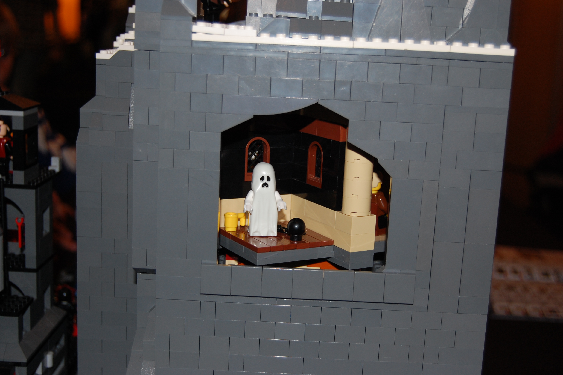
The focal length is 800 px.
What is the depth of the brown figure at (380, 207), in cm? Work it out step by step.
Opposite edges: (379, 172), (379, 235)
Physical size ≈ 3.7 cm
Size in the image = 235 - 172 = 63 px
Distance from the camera = focal length · physical size / size in the image = 800 · 3.7 / 63 = 47.0 cm
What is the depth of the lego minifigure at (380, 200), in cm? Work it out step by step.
Opposite edges: (377, 173), (377, 235)
Physical size ≈ 3.6 cm
Size in the image = 235 - 173 = 62 px
Distance from the camera = focal length · physical size / size in the image = 800 · 3.6 / 62 = 46.5 cm
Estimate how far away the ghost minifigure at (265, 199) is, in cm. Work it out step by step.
Opposite edges: (271, 165), (250, 236)
Physical size ≈ 4.1 cm
Size in the image = √((271 - 250)² + (236 - 165)²) = 74 px
Distance from the camera = focal length · physical size / size in the image = 800 · 4.1 / 74 = 44.3 cm
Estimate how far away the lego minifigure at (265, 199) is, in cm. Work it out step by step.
Opposite edges: (271, 165), (251, 236)
Physical size ≈ 4.1 cm
Size in the image = √((271 - 251)² + (236 - 165)²) = 74 px
Distance from the camera = focal length · physical size / size in the image = 800 · 4.1 / 74 = 44.3 cm
